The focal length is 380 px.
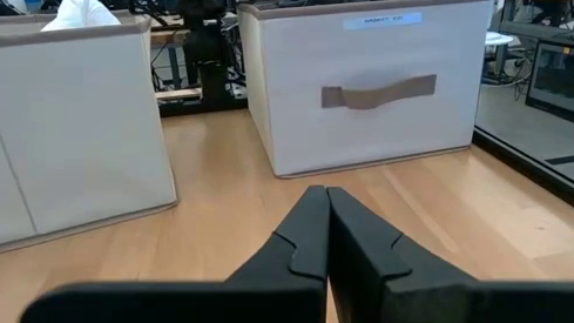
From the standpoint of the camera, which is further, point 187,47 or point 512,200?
point 187,47

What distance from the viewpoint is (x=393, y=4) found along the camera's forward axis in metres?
0.428

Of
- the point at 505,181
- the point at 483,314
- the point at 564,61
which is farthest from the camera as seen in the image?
the point at 564,61

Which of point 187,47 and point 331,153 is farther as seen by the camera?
point 187,47

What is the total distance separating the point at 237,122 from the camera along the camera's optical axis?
706 millimetres

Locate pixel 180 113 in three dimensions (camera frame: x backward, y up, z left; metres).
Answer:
(-0.760, 0.098, 0.215)

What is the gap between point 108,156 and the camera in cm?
40.5

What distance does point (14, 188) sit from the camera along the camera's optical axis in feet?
1.247

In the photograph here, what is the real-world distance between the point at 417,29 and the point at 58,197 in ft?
1.469

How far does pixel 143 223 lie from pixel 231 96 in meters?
0.382

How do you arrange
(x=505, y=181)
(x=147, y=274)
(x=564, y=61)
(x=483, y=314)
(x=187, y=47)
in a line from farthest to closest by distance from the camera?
(x=564, y=61)
(x=187, y=47)
(x=505, y=181)
(x=147, y=274)
(x=483, y=314)

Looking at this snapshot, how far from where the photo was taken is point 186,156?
584 millimetres

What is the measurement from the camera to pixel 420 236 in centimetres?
38.4

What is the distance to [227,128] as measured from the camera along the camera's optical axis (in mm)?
679

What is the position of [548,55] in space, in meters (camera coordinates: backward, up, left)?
(-3.276, 0.937, -2.321)

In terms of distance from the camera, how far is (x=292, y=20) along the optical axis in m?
0.415

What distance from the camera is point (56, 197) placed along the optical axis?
15.80 inches

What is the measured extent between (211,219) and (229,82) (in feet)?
1.254

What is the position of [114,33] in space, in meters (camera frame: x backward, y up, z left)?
(-0.355, 0.122, 0.164)

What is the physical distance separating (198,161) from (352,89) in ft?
0.828

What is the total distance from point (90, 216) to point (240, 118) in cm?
35.6

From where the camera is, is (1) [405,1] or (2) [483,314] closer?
(2) [483,314]

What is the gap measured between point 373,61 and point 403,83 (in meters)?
0.053
